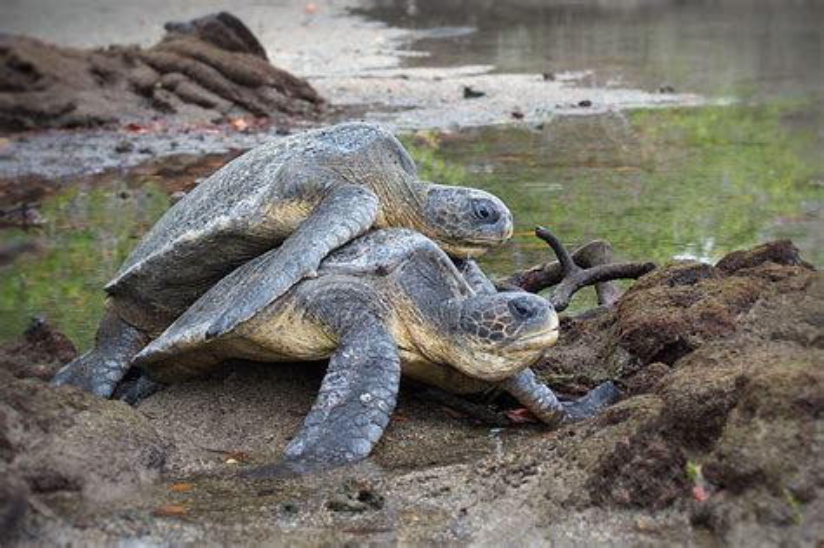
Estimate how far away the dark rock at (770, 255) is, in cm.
500.0
